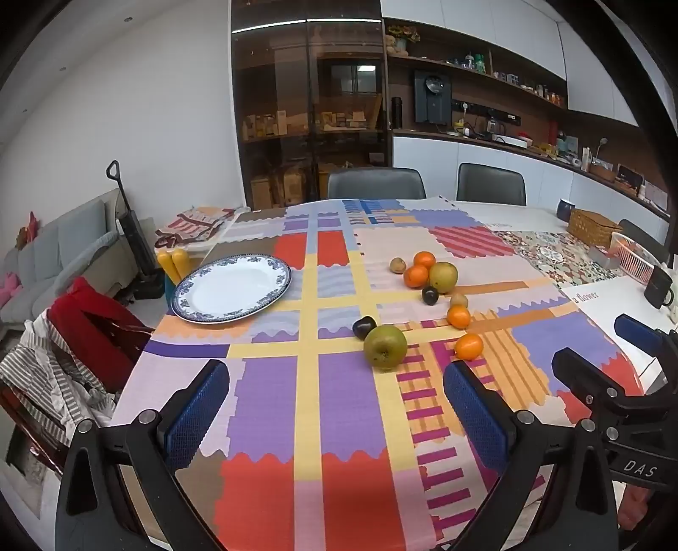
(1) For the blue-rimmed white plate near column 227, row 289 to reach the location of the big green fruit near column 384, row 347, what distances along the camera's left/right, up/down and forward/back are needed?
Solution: 9.4in to the right, then 2.3in down, then 6.4in back.
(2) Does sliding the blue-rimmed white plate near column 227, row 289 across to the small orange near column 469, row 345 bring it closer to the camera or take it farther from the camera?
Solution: Closer.
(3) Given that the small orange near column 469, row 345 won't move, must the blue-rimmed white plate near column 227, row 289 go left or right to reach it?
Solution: Right.
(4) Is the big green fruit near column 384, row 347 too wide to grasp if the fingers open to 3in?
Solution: No.
